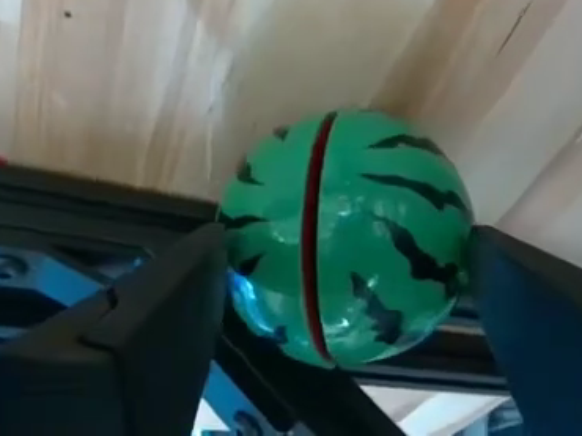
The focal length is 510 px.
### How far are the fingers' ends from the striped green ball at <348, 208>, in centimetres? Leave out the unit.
1.0

